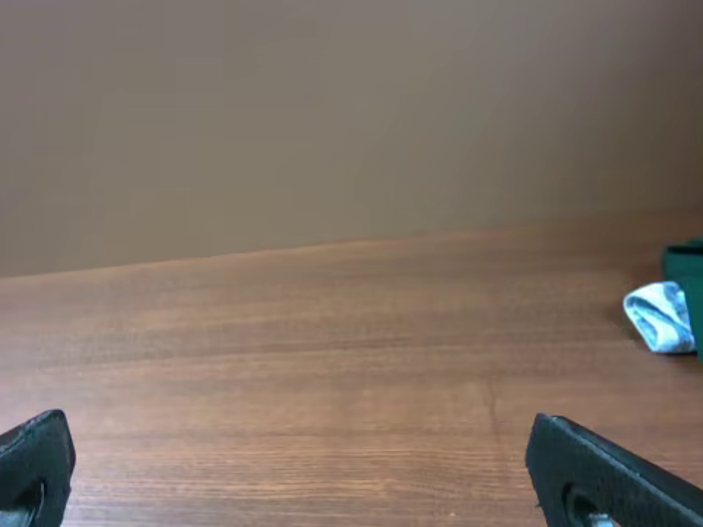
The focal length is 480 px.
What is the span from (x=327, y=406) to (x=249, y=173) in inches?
13.21

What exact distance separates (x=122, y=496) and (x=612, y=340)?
1.262 ft

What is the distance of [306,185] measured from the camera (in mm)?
595

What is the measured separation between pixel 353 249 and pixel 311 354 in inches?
8.33

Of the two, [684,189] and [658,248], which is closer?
[658,248]

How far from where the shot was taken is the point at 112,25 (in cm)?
51.1

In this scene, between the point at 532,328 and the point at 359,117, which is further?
the point at 359,117

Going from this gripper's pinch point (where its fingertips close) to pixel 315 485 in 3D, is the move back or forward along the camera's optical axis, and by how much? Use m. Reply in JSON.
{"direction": "forward", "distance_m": 0.207}

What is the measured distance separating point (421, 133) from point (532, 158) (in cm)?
13.4

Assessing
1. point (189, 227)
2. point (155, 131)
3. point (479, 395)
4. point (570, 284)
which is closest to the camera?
point (479, 395)

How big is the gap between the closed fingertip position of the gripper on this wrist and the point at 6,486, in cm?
5.2

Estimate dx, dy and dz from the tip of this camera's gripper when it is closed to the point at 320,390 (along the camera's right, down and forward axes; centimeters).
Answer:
(-1.8, 6.7, 28.5)

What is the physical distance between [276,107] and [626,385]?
439 millimetres

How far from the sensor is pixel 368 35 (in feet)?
1.690

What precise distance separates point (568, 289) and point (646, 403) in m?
0.152

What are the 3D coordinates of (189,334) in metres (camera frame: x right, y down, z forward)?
(-0.166, 0.073, 0.474)

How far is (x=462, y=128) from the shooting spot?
22.04 inches

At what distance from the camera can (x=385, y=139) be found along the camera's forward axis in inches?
22.33

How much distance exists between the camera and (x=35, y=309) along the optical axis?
56.2 centimetres

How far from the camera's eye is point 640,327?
1.287ft

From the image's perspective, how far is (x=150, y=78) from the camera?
537 millimetres

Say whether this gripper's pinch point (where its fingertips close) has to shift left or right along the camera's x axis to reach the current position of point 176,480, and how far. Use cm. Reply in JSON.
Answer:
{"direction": "left", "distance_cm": 11.1}

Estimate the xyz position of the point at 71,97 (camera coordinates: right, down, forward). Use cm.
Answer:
(-34.2, -20.3, 54.8)

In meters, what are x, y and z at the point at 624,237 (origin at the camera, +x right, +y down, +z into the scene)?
(0.299, -0.028, 0.547)

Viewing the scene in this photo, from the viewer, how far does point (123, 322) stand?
1.674 ft

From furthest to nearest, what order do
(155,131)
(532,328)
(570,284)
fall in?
(155,131) > (570,284) > (532,328)

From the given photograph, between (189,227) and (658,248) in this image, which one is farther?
(189,227)
